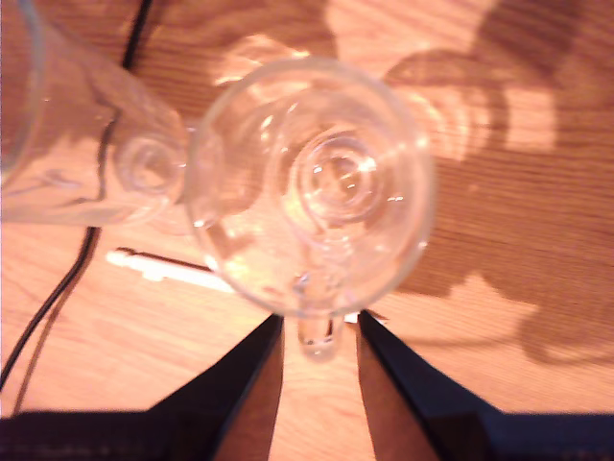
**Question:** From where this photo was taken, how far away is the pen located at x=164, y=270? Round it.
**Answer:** approx. 0.24m

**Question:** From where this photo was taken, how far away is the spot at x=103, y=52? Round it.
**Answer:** approx. 0.23m

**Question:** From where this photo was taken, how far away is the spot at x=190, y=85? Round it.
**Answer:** approx. 0.22m

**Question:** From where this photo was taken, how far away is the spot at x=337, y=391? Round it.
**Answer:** approx. 0.23m

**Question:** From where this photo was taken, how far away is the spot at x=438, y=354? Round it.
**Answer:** approx. 0.22m

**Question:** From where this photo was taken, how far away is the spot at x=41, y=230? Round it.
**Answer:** approx. 0.25m

